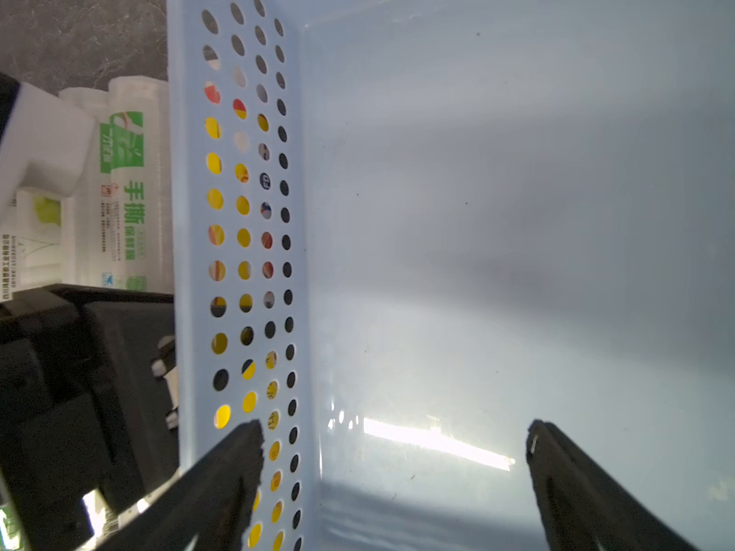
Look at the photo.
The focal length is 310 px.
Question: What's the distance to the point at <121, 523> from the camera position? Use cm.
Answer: 12.9cm

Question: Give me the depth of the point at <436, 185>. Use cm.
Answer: 16.7cm

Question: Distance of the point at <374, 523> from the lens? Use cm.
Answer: 18.5cm

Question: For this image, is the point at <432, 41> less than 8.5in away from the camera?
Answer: yep

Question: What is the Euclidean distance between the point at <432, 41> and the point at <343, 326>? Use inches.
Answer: 6.3in

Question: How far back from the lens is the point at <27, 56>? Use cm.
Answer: 31.5cm

